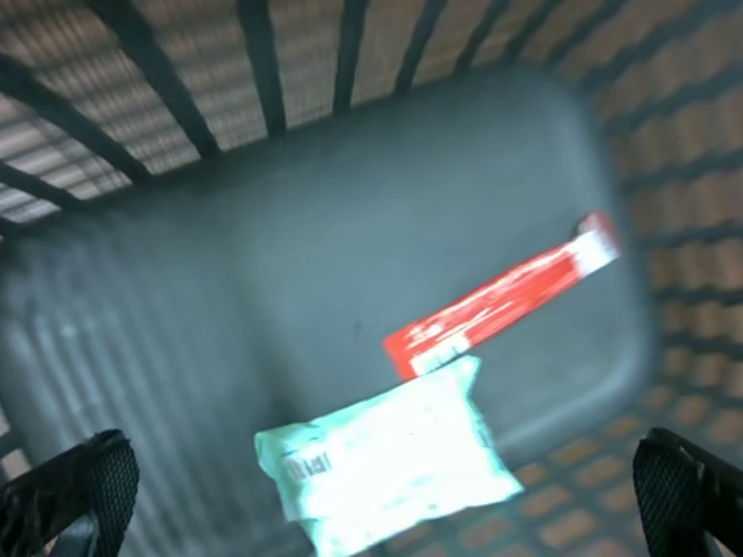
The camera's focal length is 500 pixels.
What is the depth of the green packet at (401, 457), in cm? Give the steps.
Actual size ≈ 13.0 cm
Opposite edges: (281, 501), (485, 427)
Apparent size = √((485 − 281)² + (501 − 427)²) = 217 px
Distance = focal length × actual size ÷ apparent size = 500 × 13.0 ÷ 217 = 30.0 cm
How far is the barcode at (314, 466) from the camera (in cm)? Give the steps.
Actual size ≈ 2.5 cm
Opposite edges: (287, 470), (330, 464)
Apparent size = √((330 − 287)² + (470 − 464)²) = 43 px
Distance = focal length × actual size ÷ apparent size = 500 × 2.5 ÷ 43 = 29.1 cm
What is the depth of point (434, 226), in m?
0.304
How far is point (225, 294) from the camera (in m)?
0.284
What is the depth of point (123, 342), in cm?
27.3
